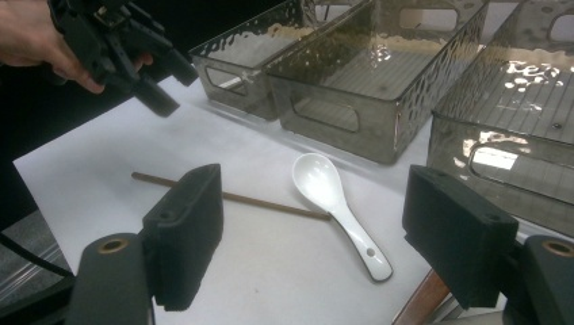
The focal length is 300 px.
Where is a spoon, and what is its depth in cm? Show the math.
Position in the image: (335, 203)
Edge pixels: (301, 155), (384, 279)
Size in pixels = sqrt((384 - 301)^2 + (279 - 155)^2) = 149 px
Physical size ≈ 13.4 cm
Depth = focal length * physical size / size in pixels = 300 * 13.4 / 149 = 27.0 cm
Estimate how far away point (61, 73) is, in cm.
29.8
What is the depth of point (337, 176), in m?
0.278
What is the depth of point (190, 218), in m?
0.071
